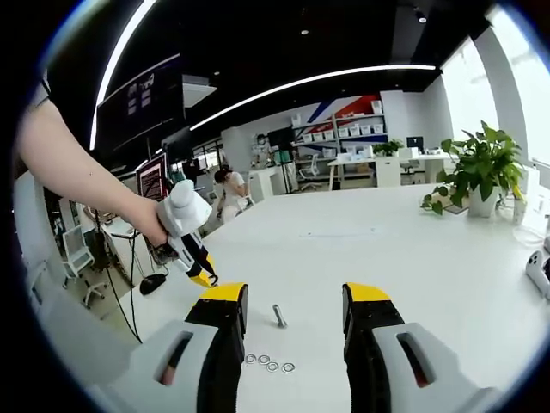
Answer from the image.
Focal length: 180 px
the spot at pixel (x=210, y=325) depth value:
6 cm
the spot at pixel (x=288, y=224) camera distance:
77 cm
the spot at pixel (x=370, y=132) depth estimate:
479 cm
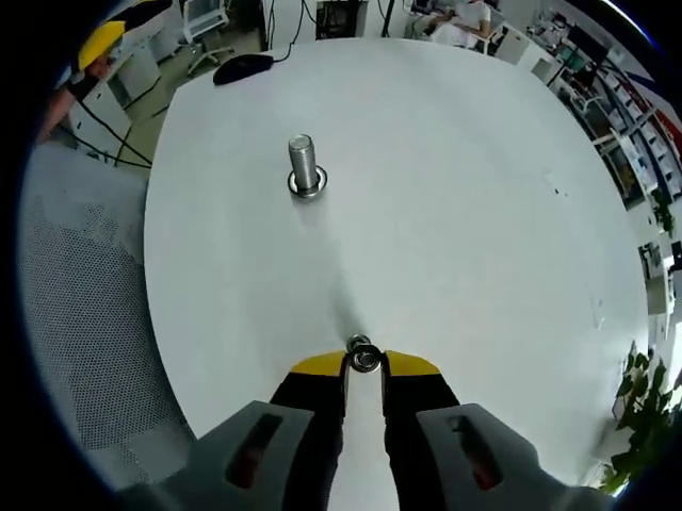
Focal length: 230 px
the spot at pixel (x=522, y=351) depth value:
19 cm
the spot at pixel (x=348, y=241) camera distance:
20 cm
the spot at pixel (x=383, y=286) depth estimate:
19 cm
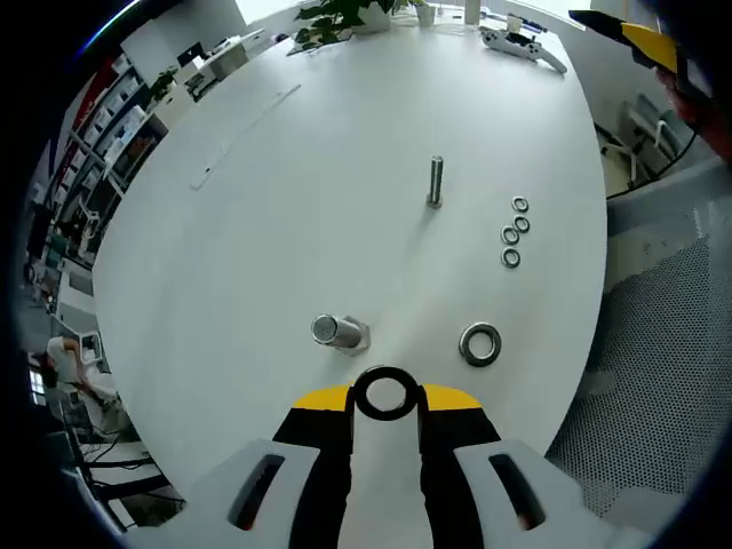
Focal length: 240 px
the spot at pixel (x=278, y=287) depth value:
22 cm
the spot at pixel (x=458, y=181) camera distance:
24 cm
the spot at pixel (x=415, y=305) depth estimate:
20 cm
